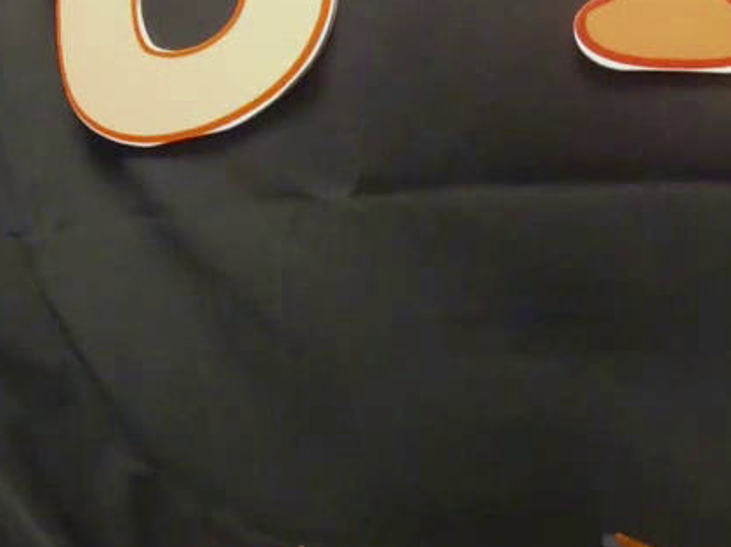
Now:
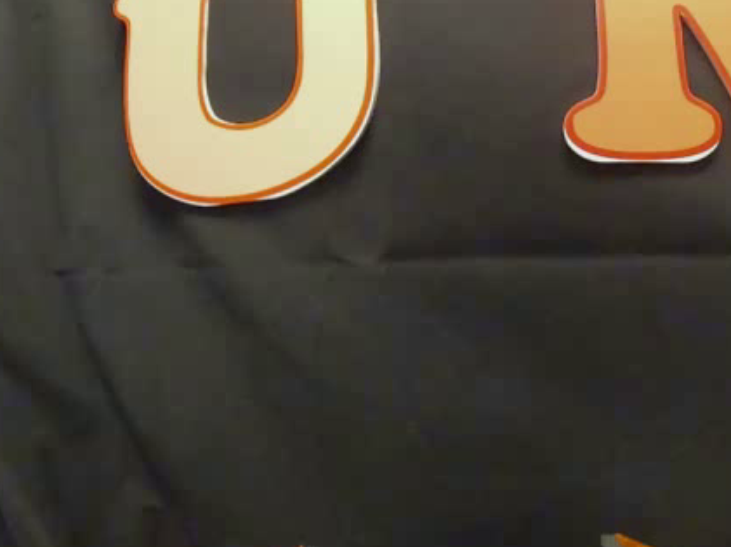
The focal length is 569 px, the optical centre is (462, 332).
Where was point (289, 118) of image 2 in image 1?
[235, 38]
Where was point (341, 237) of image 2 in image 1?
[306, 169]
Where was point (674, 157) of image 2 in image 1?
[712, 66]
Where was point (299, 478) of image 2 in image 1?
[285, 444]
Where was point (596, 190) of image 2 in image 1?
[615, 103]
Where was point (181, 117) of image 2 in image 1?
[117, 51]
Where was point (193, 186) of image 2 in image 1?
[136, 125]
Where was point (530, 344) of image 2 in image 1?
[538, 291]
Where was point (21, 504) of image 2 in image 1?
[3, 486]
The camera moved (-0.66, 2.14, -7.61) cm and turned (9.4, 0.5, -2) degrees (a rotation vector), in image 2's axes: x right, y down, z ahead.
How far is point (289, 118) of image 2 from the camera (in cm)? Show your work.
Match in image 1: (235, 38)
Lens distortion: too large to triangulate
Depth by eye ≈ 43.1 cm
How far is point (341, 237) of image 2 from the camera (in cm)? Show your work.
Match in image 1: (306, 169)
Lens distortion: too large to triangulate
Depth by eye ≈ 46.0 cm
